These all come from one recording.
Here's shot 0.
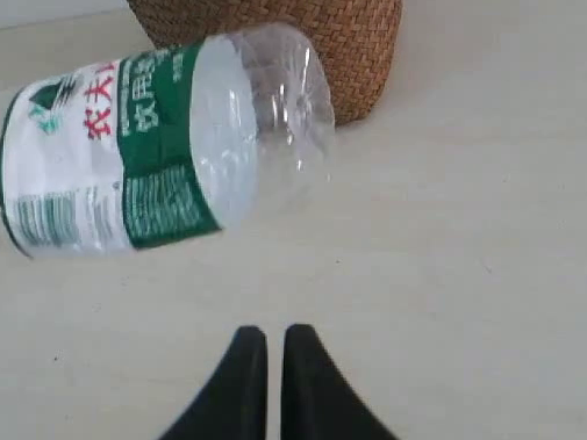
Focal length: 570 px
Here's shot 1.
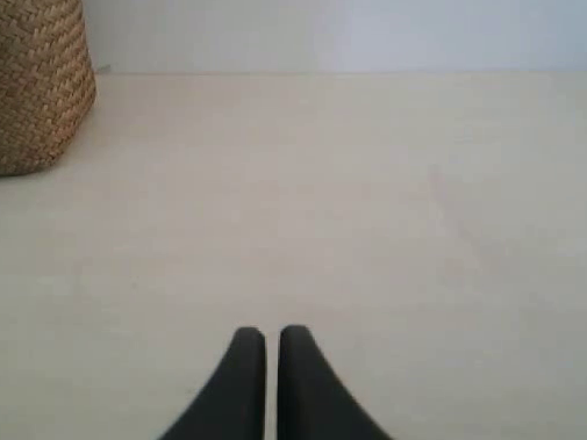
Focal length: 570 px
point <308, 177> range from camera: 19.2 inches
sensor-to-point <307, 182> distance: 19.0 inches
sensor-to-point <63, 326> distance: 13.9 inches
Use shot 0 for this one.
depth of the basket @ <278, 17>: 15.2 inches
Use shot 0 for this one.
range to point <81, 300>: 18.6 inches
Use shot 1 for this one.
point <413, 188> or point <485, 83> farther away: point <485, 83>
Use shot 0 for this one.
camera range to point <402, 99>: 18.8 inches
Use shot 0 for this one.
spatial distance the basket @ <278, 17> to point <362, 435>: 13.8 inches
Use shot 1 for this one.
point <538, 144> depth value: 21.0 inches
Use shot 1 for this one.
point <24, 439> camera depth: 11.4 inches
